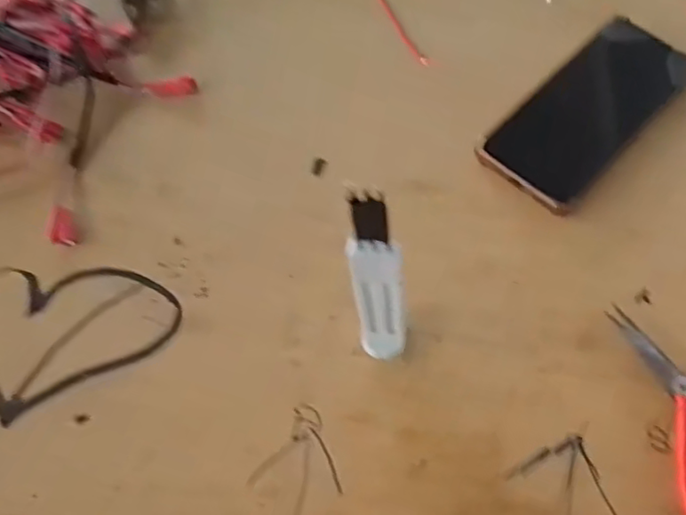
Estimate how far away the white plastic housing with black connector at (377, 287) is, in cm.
28.8
